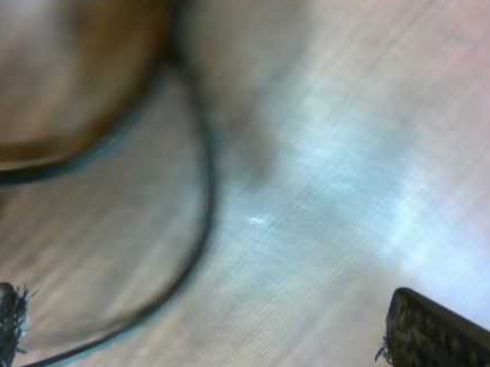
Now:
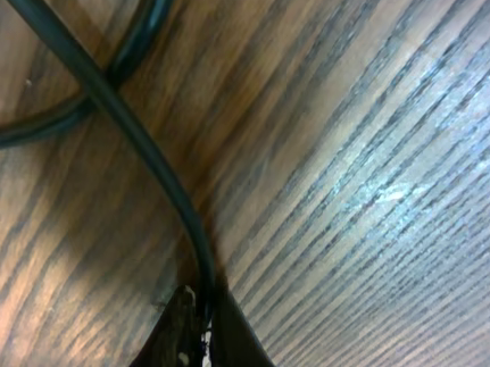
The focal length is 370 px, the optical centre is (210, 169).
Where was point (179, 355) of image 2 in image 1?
on the gripper
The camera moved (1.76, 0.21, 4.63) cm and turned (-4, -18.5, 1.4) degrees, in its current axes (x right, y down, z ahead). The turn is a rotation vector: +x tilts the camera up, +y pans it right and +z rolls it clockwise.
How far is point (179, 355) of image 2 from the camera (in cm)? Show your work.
In image 1: it moves with the camera, so can't triangulate
Depth: about 6.1 cm
